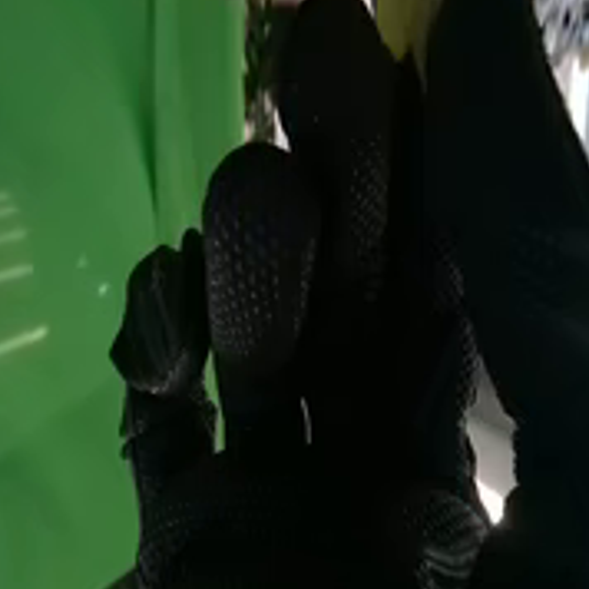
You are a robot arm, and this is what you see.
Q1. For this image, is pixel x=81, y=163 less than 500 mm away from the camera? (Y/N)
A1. N

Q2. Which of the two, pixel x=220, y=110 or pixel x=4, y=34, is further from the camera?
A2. pixel x=220, y=110

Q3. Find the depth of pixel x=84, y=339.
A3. ~1186 mm

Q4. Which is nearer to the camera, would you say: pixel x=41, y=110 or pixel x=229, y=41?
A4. pixel x=41, y=110

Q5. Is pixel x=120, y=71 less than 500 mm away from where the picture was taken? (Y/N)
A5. N

